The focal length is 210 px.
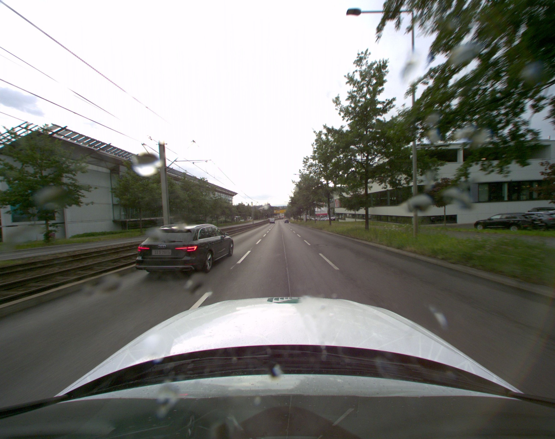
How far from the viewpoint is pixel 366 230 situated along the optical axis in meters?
14.5

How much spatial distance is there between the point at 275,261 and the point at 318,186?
1953cm

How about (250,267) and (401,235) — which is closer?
(250,267)

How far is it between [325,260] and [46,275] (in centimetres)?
885

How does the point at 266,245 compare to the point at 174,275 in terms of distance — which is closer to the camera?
the point at 174,275

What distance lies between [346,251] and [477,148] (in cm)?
583

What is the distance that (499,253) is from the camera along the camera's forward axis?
5.85 m

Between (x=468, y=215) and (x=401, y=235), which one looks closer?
(x=401, y=235)

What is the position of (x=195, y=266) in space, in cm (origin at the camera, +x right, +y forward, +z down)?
(-217, 523, 119)

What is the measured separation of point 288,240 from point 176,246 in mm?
10706

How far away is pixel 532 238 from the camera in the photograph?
7.02 m

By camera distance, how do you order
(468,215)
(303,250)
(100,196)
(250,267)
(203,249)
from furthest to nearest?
1. (100,196)
2. (468,215)
3. (303,250)
4. (250,267)
5. (203,249)

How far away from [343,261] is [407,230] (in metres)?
6.01

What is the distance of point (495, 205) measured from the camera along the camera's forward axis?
2711cm

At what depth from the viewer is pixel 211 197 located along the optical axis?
2453 inches

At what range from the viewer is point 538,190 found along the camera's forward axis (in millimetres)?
16422

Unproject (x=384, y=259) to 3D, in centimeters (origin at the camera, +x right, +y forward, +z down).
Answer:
(370, 744, 146)

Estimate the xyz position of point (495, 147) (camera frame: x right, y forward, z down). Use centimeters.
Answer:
(649, 630, -211)

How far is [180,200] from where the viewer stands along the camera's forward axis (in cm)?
4167

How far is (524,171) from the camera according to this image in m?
27.0

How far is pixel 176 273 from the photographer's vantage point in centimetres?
453

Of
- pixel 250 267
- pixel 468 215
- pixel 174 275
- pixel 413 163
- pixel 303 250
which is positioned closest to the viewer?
pixel 174 275

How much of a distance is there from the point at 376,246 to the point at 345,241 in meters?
3.04
